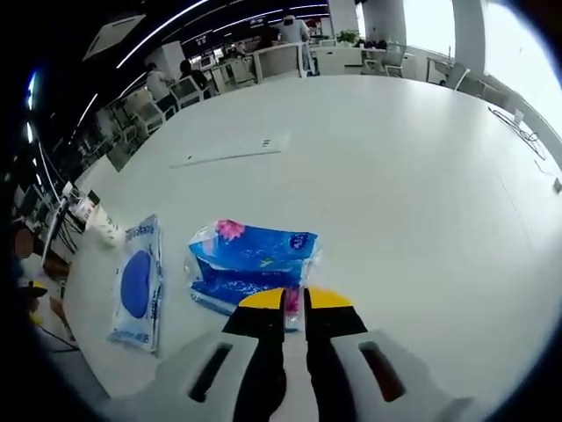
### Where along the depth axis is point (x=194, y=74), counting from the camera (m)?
Roughly 2.016 meters from the viewpoint.

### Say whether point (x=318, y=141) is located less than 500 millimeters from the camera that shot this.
Yes

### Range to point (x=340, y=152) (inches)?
Roughly 12.4 inches.

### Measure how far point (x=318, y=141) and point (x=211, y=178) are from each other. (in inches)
That's roughly 8.7 inches.

